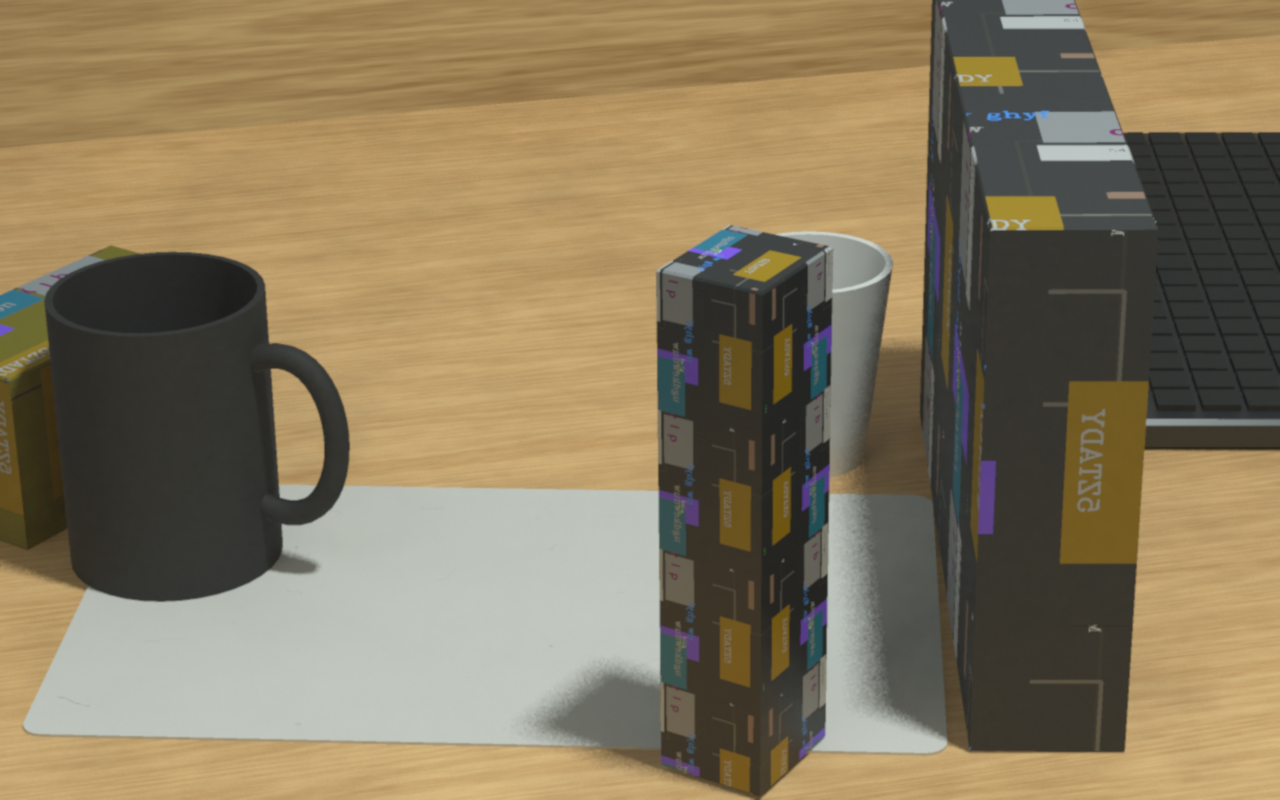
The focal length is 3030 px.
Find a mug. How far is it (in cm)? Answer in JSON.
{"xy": [177, 425], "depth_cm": 113.2}
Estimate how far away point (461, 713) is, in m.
1.083
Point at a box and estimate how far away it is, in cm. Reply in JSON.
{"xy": [743, 504], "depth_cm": 98.7}
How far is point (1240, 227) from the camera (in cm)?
145.8
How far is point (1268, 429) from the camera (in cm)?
126.8
